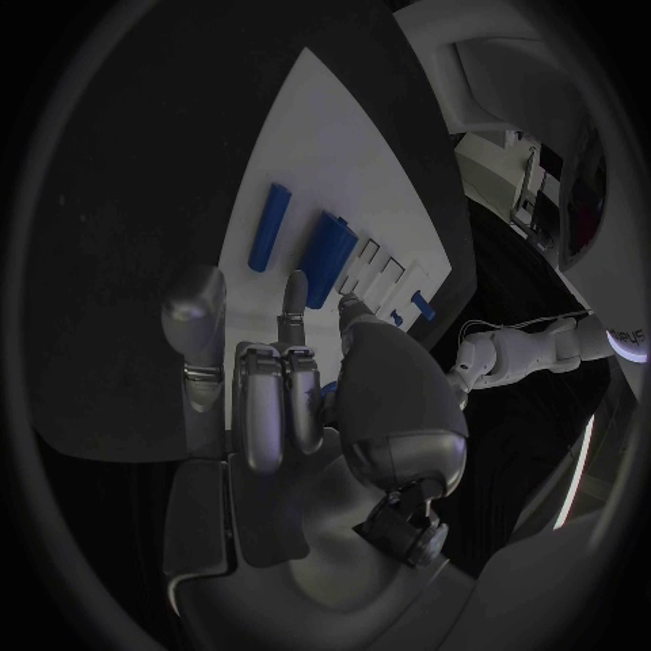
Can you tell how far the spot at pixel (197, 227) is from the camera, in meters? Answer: around 0.101 meters
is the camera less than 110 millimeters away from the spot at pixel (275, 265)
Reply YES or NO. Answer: NO
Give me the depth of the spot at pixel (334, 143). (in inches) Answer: around 4.3 inches
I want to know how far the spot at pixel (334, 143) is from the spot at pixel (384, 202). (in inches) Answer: around 2.9 inches
